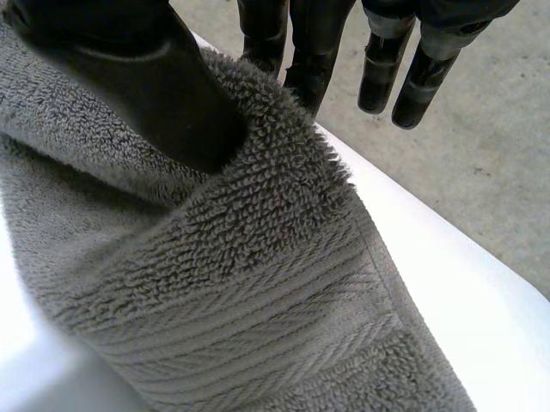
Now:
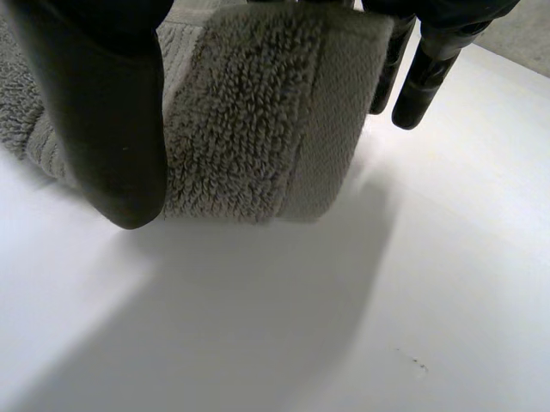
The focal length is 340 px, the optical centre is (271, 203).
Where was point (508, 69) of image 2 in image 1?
[456, 239]
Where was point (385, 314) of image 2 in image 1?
out of view
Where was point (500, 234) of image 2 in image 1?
out of view
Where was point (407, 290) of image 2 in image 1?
out of view
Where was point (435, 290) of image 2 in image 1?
out of view
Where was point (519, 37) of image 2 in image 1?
[466, 212]
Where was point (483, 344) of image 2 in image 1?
out of view
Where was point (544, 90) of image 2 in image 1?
[485, 267]
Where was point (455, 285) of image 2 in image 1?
out of view
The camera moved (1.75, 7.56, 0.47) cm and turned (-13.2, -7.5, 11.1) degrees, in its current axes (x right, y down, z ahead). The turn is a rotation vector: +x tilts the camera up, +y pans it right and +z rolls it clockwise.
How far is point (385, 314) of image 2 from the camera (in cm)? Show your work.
Match in image 1: out of view, so can't triangulate
Depth ≈ 16.0 cm
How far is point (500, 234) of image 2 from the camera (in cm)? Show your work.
Match in image 1: out of view, so can't triangulate
Depth ≈ 20.9 cm
